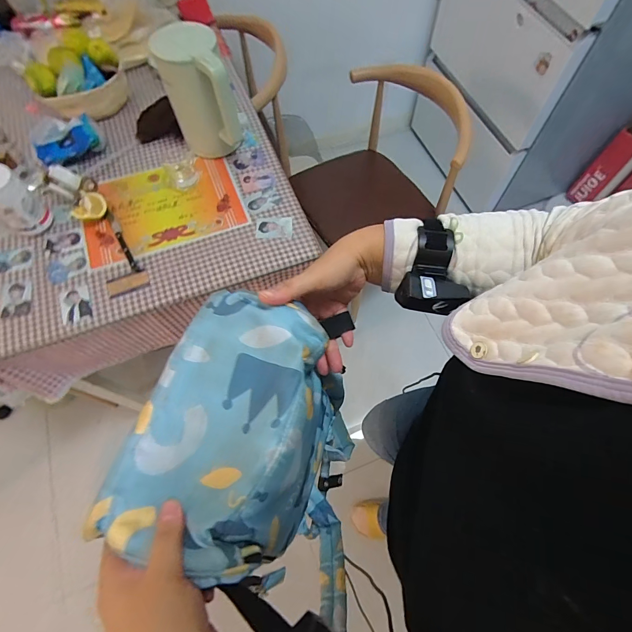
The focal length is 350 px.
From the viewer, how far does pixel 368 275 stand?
1.243ft

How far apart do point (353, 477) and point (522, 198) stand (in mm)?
1561

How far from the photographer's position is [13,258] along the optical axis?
2.646 feet

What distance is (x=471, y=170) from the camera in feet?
4.919

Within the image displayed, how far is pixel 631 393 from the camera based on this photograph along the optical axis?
0.165 meters

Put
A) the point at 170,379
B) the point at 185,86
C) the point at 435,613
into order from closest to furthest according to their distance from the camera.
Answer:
the point at 170,379 → the point at 435,613 → the point at 185,86

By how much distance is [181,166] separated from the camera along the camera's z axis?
0.884 metres

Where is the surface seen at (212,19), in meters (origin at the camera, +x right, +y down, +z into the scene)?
(-0.318, -0.916, 1.160)

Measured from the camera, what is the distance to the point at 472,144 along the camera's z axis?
135.5 centimetres

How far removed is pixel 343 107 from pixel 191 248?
4.296ft

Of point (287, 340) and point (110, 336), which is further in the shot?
point (110, 336)

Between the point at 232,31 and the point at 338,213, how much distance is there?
0.683m

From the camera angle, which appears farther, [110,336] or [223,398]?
[110,336]

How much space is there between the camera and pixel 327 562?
53.1 centimetres

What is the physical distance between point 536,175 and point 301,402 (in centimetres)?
182.1

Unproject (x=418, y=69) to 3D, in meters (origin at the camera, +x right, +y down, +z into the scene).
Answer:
(0.309, -0.727, 1.062)

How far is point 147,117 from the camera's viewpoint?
97.8cm

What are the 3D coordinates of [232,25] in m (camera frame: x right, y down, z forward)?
(-0.269, -0.945, 1.218)

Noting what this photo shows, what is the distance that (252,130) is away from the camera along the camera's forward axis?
99.4 centimetres

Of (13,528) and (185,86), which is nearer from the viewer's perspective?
(185,86)

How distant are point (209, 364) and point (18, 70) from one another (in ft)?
4.011

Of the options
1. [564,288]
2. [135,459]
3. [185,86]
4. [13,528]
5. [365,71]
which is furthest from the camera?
[13,528]

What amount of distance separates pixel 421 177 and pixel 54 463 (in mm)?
2103
